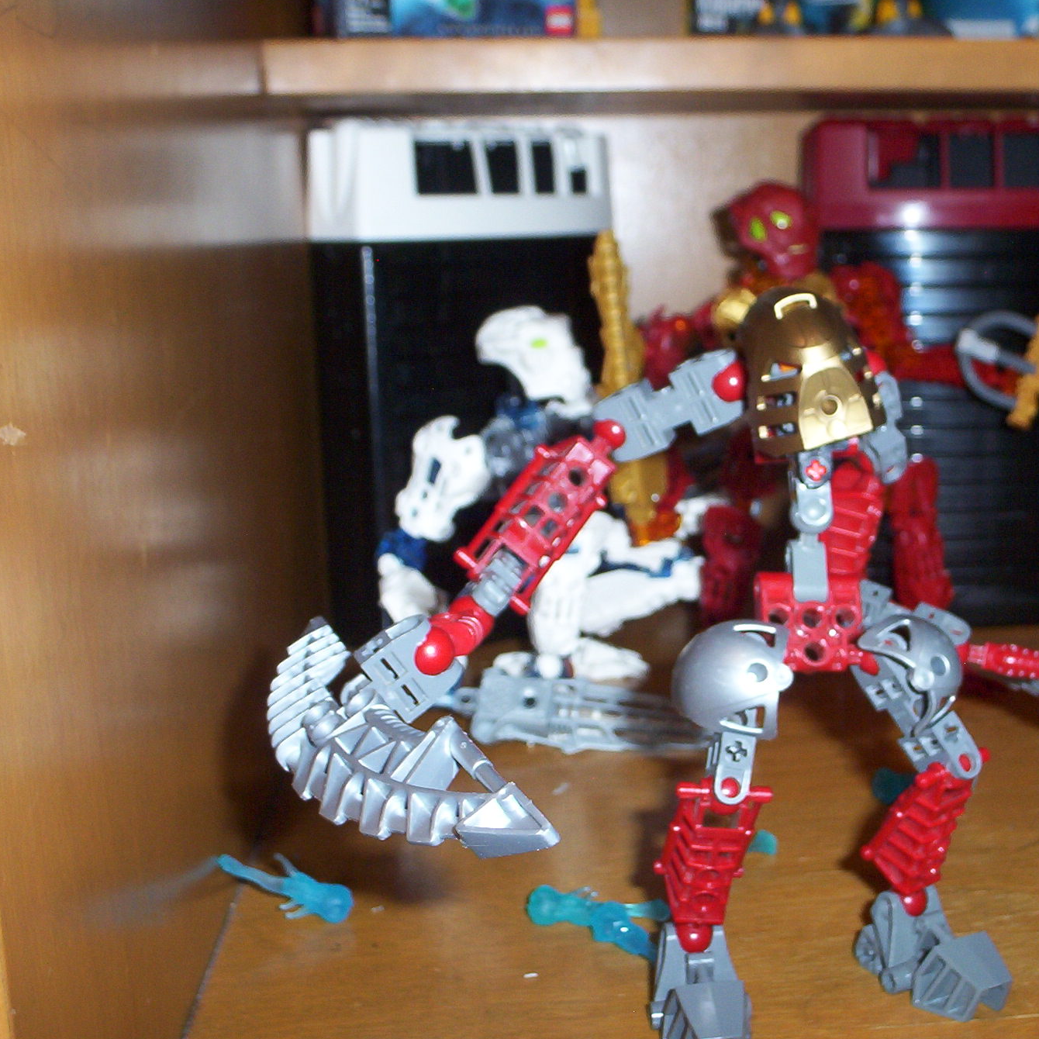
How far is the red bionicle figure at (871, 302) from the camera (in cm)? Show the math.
Opposite edges: (746, 189), (744, 609)
True span ~ 18.5 cm
Span in pixels = sqrt((746 - 744)**2 + (609 - 189)**2) = 420 px
Focal length ~ 1670 px
Depth = focal length * true span / span in pixels = 1670 * 18.5 / 420 = 73.6 cm
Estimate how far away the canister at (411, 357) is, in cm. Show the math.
Opposite edges: (363, 118), (363, 638)
True span ~ 23.9 cm
Span in pixels = 638 - 118 = 520 px
Depth = focal length * true span / span in pixels = 1670 * 23.9 / 520 = 76.8 cm
